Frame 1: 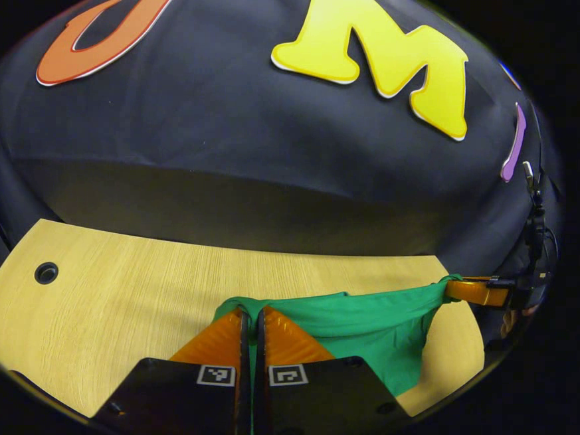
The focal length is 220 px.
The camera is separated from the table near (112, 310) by twenty-two centimetres.
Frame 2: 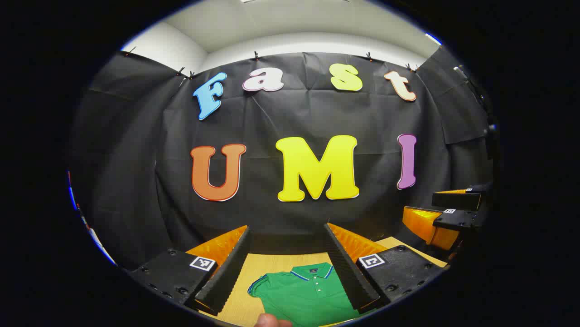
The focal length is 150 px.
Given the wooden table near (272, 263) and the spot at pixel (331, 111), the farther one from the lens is the spot at pixel (331, 111).
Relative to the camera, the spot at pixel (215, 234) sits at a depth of fifty-eight centimetres.
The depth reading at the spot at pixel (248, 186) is sixty centimetres.
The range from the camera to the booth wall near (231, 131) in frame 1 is twenty-four centimetres.
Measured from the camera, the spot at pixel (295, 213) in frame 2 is fifty-eight centimetres away.
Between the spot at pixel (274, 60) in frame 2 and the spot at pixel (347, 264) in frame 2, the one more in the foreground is the spot at pixel (347, 264) in frame 2.
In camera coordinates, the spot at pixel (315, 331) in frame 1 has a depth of eighteen centimetres.
